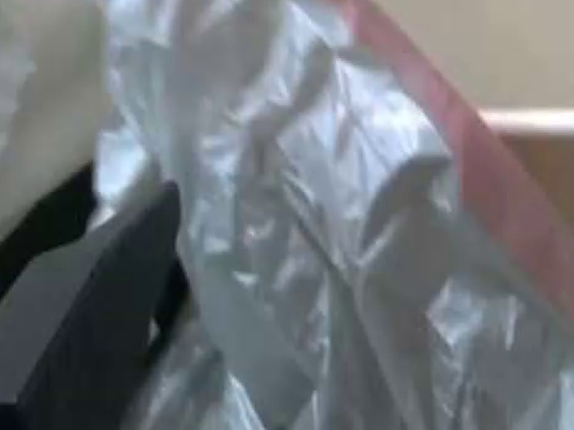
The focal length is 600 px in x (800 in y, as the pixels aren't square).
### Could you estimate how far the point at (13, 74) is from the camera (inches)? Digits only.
18.1

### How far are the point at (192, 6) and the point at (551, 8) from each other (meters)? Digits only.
0.223

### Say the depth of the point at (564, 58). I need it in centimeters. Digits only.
34.5

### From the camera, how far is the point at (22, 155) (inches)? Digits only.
19.6

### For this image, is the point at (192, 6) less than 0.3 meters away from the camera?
yes

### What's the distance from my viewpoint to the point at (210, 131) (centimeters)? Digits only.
22.8

